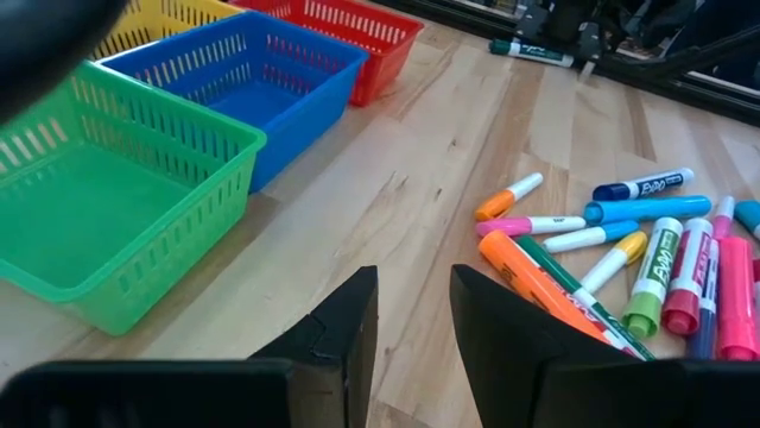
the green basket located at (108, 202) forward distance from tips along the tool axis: 4.2 inches.
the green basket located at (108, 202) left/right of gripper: Left.
